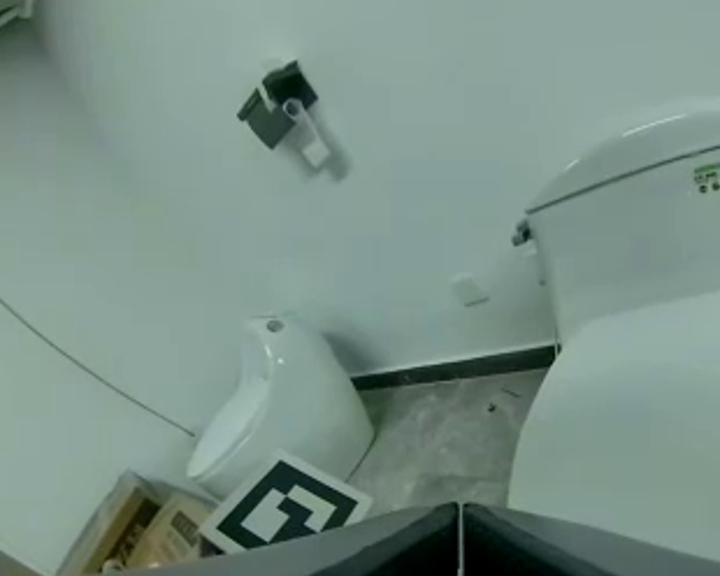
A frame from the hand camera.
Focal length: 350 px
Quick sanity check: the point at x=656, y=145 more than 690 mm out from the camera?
No
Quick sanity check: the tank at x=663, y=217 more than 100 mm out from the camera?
Yes
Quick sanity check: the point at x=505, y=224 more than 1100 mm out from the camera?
No
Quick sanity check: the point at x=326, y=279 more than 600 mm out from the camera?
Yes
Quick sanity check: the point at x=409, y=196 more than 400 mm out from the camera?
Yes
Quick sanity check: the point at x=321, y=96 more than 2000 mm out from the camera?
No
